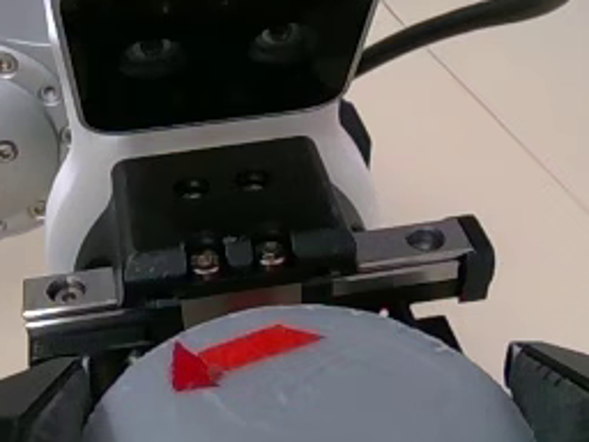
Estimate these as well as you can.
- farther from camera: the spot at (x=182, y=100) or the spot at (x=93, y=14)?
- the spot at (x=182, y=100)
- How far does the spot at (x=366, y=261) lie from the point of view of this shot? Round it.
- about 6 inches
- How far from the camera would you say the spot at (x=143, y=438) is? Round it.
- about 4 inches
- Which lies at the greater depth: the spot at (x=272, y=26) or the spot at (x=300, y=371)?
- the spot at (x=272, y=26)
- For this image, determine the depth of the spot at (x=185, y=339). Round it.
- about 4 inches
